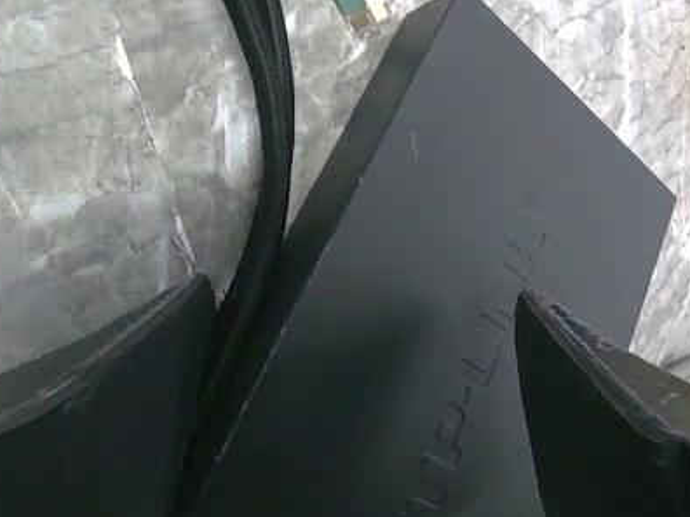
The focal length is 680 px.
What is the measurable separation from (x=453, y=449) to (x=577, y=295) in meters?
0.06

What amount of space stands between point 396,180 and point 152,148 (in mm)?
55

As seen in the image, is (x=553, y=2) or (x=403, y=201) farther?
(x=553, y=2)

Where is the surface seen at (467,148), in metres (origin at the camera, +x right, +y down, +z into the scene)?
(0.030, -0.027, 0.165)

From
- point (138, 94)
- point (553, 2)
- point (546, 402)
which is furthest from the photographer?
point (553, 2)

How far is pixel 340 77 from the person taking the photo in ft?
0.58

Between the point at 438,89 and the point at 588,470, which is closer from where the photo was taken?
the point at 588,470

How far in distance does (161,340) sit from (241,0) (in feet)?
0.28

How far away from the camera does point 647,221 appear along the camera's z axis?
7.86 inches

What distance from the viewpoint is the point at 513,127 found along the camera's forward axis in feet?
0.57

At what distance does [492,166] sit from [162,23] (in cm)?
8.5

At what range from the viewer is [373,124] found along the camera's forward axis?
16.0cm

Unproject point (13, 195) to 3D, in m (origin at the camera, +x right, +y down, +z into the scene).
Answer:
(-0.066, -0.013, 0.140)

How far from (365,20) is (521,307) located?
0.284 feet

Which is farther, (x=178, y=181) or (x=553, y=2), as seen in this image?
(x=553, y=2)

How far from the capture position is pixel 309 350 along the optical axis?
5.63 inches

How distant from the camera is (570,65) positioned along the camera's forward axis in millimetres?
220

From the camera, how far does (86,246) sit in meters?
0.15

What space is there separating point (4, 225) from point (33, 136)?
0.062 feet

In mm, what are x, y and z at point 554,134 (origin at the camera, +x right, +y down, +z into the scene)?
(57, -34, 180)

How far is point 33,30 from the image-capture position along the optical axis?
142 mm

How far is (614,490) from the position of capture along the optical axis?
0.09 metres

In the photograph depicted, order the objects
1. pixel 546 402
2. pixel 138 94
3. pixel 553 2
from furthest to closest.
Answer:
pixel 553 2, pixel 138 94, pixel 546 402
